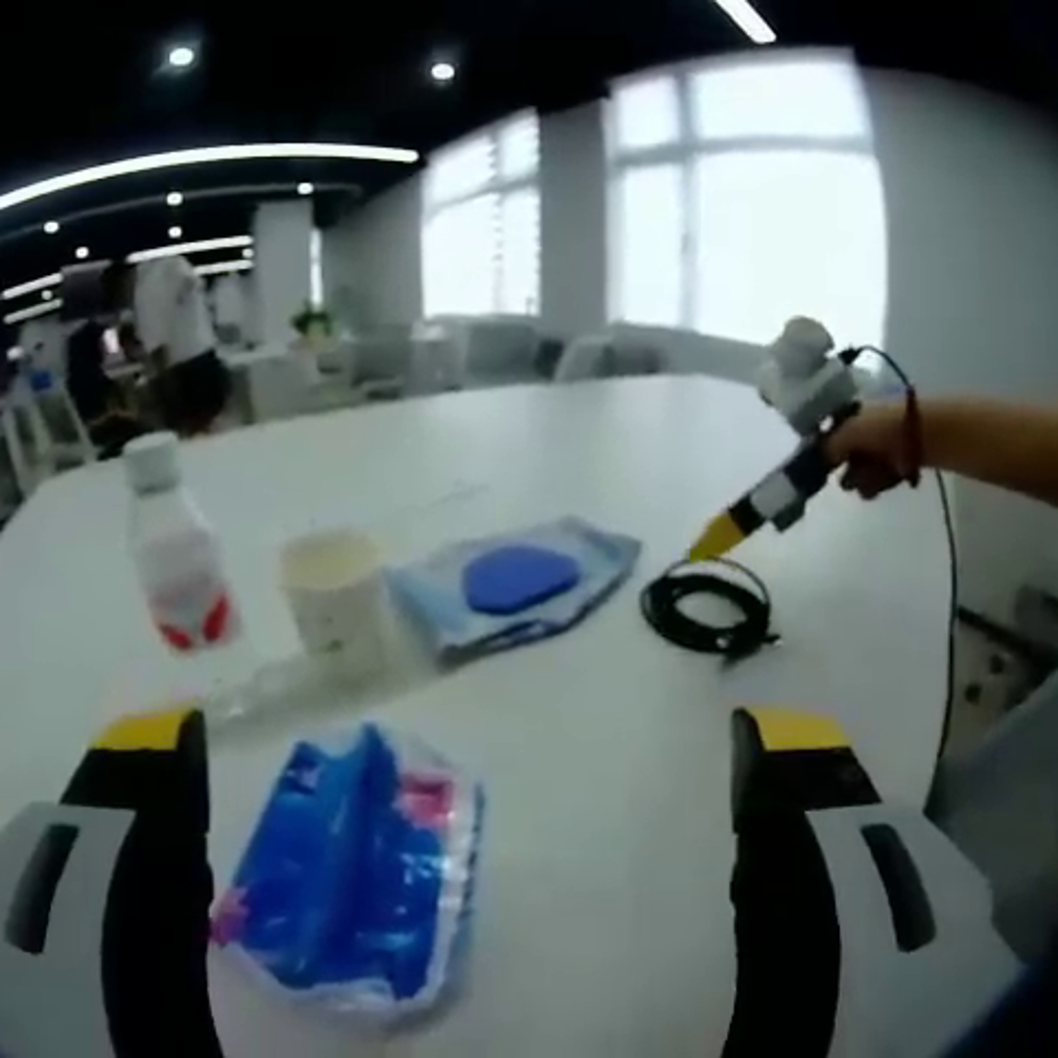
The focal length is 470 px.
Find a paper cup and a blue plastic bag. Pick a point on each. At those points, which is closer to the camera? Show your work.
Paper cup: at (331, 583), depth ≈ 26.4 cm
Blue plastic bag: at (347, 904), depth ≈ 12.9 cm
Comparison: 12.9 < 26.4
Closer to the camera: blue plastic bag
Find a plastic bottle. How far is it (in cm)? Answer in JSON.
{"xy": [175, 549], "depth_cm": 20.4}
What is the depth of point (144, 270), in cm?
170.3
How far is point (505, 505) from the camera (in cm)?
54.6
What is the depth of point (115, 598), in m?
0.356
